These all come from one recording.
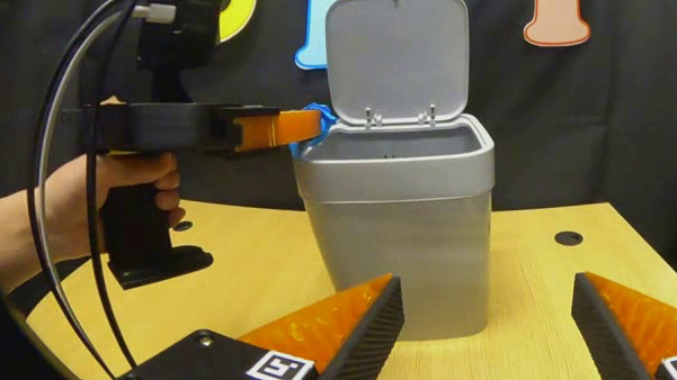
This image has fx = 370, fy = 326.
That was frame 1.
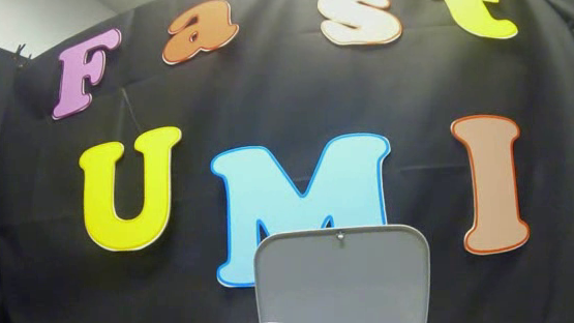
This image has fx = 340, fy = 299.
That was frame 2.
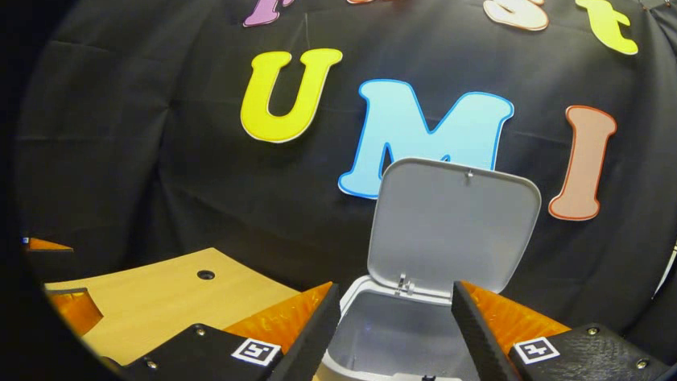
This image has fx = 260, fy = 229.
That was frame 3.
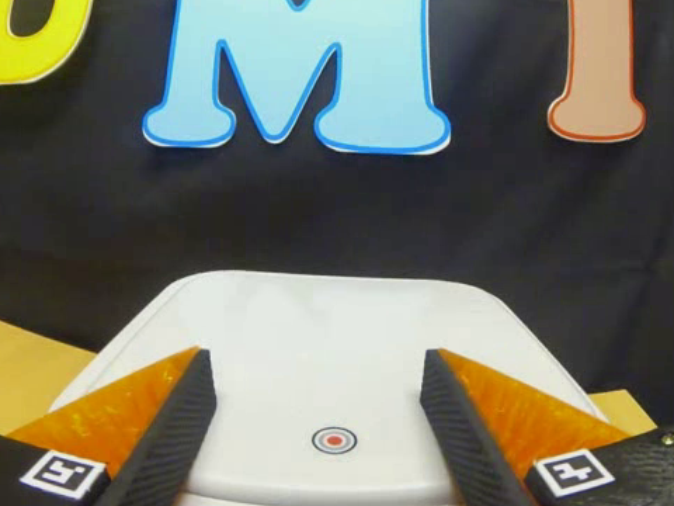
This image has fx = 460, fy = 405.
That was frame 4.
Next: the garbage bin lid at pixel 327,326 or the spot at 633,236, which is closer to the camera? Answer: garbage bin lid at pixel 327,326
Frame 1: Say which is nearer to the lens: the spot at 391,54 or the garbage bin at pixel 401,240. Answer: garbage bin at pixel 401,240
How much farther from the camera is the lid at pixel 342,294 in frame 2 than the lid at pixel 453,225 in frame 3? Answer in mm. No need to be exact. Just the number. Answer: 49
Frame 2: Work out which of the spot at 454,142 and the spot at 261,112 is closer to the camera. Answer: spot at 454,142
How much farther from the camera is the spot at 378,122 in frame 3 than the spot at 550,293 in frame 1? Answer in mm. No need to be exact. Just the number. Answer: 89
